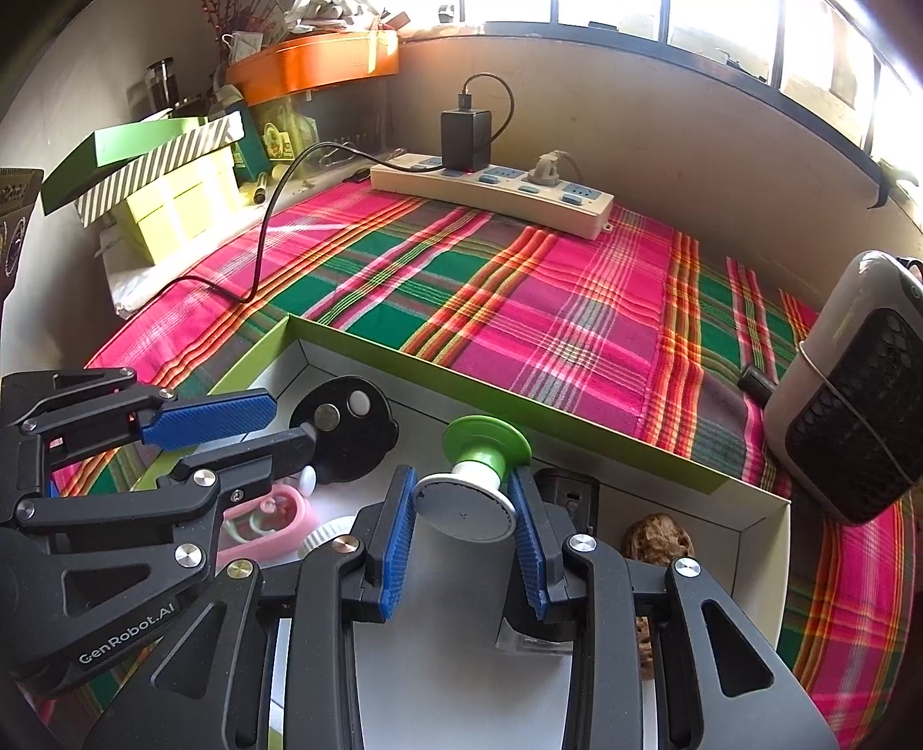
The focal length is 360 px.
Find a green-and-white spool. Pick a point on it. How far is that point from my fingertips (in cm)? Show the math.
Where the fingertips would meet: at (461, 485), depth ≈ 12.9 cm
Green-and-white spool: at (466, 503), depth ≈ 10.2 cm
Ahead = object depth − fingertip depth = 10.2 − 12.9 = -2.7 cm
Right of the fingertips ≈ 0.1 cm
Down from the fingertips ≈ -0.2 cm
Distance = √(ahead² + right² + down²) = √((-2.7)² + 0.1² + (-0.2)²) = 2.7 cm
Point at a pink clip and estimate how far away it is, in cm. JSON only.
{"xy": [293, 517], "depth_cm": 11.4}
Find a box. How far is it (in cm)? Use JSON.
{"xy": [194, 196], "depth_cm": 28.8}
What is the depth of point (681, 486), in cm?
11.3
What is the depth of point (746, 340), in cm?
20.3
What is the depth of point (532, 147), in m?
0.38
